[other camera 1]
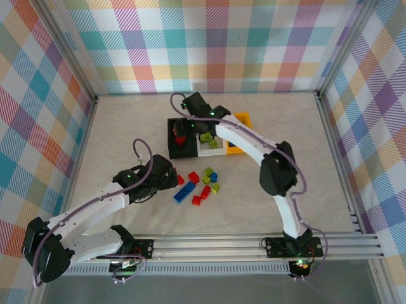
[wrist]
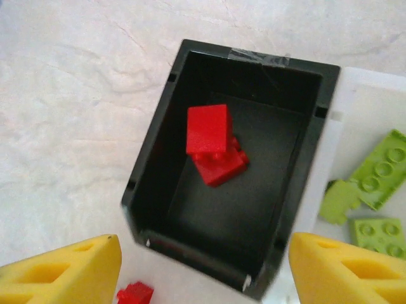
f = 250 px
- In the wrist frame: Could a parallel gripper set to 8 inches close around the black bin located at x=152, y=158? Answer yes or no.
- yes
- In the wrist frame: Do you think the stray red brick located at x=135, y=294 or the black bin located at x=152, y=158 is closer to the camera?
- the black bin
